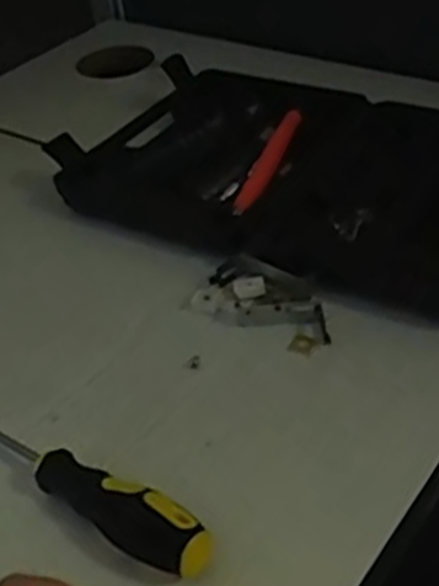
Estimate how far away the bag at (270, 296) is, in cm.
52.0
